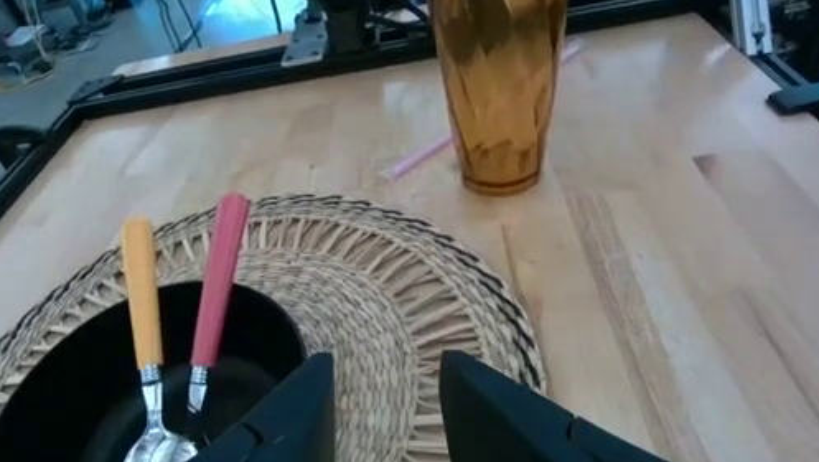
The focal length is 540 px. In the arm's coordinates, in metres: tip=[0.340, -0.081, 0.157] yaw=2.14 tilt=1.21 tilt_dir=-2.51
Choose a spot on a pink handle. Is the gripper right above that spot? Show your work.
Pink handle: pixel (216, 287)
Going straight down, the gripper lands: below the image
Gap right in the image ≈ -0.091 m
Gap up in the image ≈ 0.141 m
Image right, in the arm's axes = (cos(yaw), sin(yaw)) = (cos(2.14), sin(2.14)) = (-0.539, 0.842)
Image up, in the arm's axes = (-sin(yaw), cos(yaw)) = (-0.842, -0.539)
Move = gap right * image right + gap up * image up = -0.091 * (-0.539, 0.842) + 0.141 * (-0.842, -0.539) = (-0.070, -0.153) m
New position = tip + move = (0.340, -0.081) + (-0.070, -0.153) = (0.270, -0.234) m
Distance to move = sqrt((-0.070)^2 + (-0.153)^2) = 0.168 m
Lined up (within 0.02 m)? 0.168 >= 0.02, so no
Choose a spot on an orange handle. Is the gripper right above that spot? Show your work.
Orange handle: pixel (139, 296)
Going straight down, the gripper lands: below the image
Gap right in the image ≈ -0.137 m
Gap up in the image ≈ 0.144 m
Image right, in the arm's axes = (cos(yaw), sin(yaw)) = (cos(2.14), sin(2.14)) = (-0.539, 0.842)
Image up, in the arm's axes = (-sin(yaw), cos(yaw)) = (-0.842, -0.539)
Move = gap right * image right + gap up * image up = -0.137 * (-0.539, 0.842) + 0.144 * (-0.842, -0.539) = (-0.047, -0.193) m
New position = tip + move = (0.340, -0.081) + (-0.047, -0.193) = (0.293, -0.274) m
Distance to move = sqrt((-0.047)^2 + (-0.193)^2) = 0.199 m
Lined up (within 0.02 m)? 0.199 >= 0.02, so no
